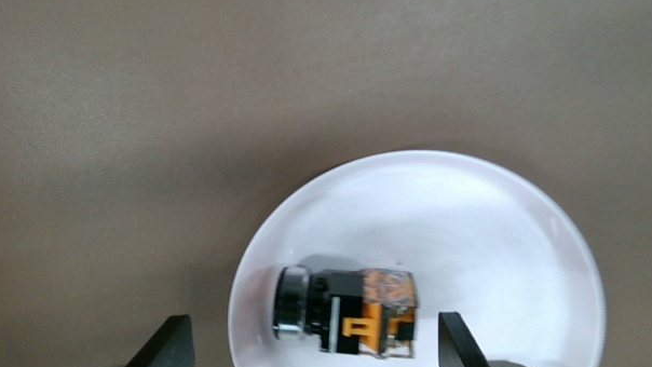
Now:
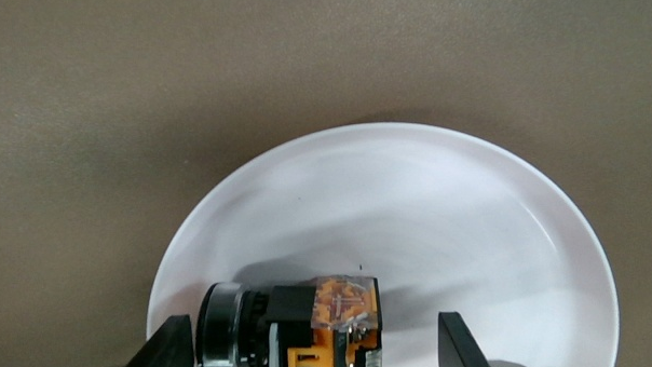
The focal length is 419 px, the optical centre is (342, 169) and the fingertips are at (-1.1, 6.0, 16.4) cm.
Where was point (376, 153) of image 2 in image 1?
[416, 174]
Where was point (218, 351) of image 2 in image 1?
[290, 317]
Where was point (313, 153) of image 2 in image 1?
[366, 172]
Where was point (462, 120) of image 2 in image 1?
[486, 151]
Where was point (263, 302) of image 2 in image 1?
[324, 283]
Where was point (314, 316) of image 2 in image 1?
[364, 294]
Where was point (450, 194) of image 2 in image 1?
[472, 209]
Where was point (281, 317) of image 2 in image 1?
[341, 293]
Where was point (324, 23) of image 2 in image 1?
[385, 72]
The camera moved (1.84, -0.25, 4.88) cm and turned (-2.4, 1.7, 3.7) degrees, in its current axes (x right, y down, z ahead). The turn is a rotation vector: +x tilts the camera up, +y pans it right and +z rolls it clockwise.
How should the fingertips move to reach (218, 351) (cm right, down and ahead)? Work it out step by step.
In image 1: (290, 317)
Lens distortion: small
With the camera's turn undone = (290, 317) rotated by (2.4, -1.7, -3.7) degrees = (287, 301)
Disparity in x = 287 - 218 = 69 px
Pixels from centre = 287 - 342 = -55 px
Depth = (focal length · move right - pixels from centre · move ahead) / disparity = (419 · 1.84 - (-55) · 4.88) / 69 = (770.96 - (-268.4)) / 69 = 1039.36 / 69 = 15.1 cm
Right of the camera = (x - centre x) · depth / focal length = (218 - 342) · 15.1 / 419 = -4.5 cm
Down from the camera = (y - centre y) · depth / focal length = (351 - 169) · 15.1 / 419 = 6.6 cm
Offset = (right, down, depth) - fingertips = (-4.5, 6.6, 15.1) - (-1.1, 6.0, 16.4) = (-3.4, 0.6, -1.3) cm
Between the fingers? maybe
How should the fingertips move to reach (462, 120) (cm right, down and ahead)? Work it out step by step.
In image 1: (486, 151)
Lens distortion: small
With the camera's turn undone = (486, 151) rotated by (2.4, -1.7, -3.7) degrees = (471, 125)
Disparity in x = 471 - 462 = 9 px, too small to triangulate
Depth ≈ 16.5 cm
Right of the camera = (x - centre x) · depth / focal length = (462 - 342) · 16.5 / 419 = 4.7 cm
Down from the camera = (y - centre y) · depth / focal length = (120 - 169) · 16.5 / 419 = -1.9 cm
Offset = (right, down, depth) - fingertips = (4.7, -1.9, 16.5) - (-1.1, 6.0, 16.4) = (5.8, -7.9, 0.1) cm
Between the fingers? no
